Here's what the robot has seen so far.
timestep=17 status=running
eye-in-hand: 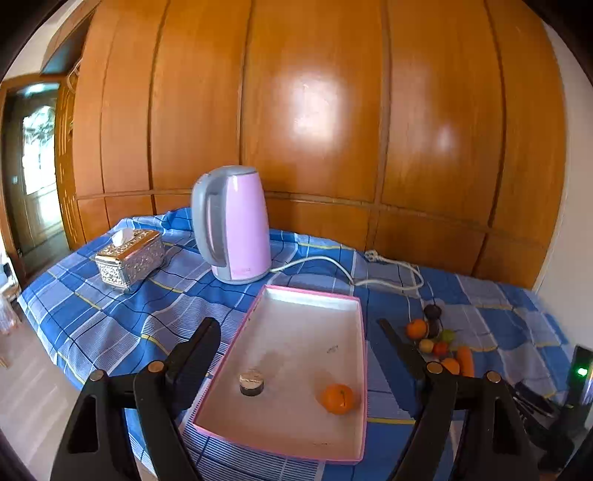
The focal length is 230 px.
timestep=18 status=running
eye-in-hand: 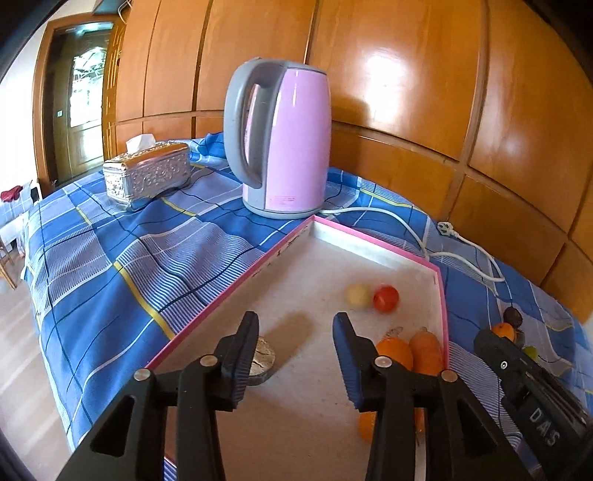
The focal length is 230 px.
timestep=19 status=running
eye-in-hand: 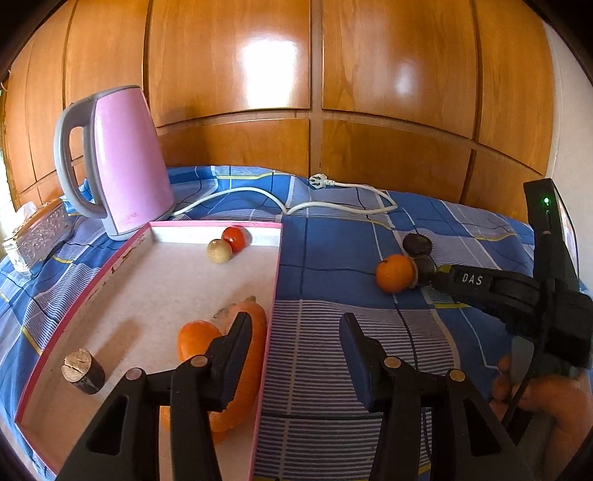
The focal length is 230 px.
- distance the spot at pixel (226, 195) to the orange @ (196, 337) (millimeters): 320
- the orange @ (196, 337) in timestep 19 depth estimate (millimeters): 128
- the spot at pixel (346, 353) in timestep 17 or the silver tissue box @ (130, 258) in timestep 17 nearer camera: spot at pixel (346, 353) in timestep 17
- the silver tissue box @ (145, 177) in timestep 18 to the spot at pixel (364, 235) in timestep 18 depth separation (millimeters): 49
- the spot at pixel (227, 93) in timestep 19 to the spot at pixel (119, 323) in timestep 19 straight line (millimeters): 434
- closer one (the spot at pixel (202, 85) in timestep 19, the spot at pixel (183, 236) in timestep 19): spot at pixel (183, 236) in timestep 19
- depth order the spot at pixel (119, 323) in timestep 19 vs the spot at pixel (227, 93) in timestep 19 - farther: spot at pixel (227, 93) in timestep 19
